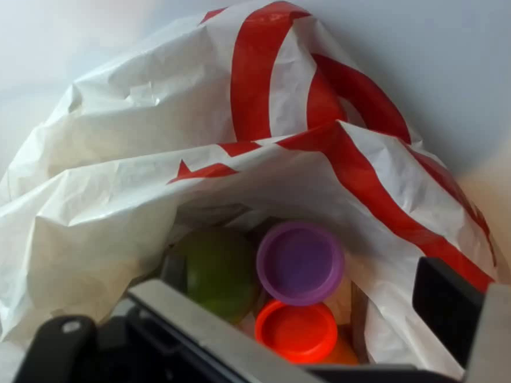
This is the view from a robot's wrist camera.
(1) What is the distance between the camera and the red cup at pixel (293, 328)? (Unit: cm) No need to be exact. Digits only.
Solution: 27
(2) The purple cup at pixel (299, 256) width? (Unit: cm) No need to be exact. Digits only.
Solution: 5
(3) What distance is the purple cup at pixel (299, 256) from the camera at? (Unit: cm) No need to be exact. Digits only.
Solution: 25
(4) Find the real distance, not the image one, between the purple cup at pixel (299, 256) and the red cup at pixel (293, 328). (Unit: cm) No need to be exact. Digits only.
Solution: 5
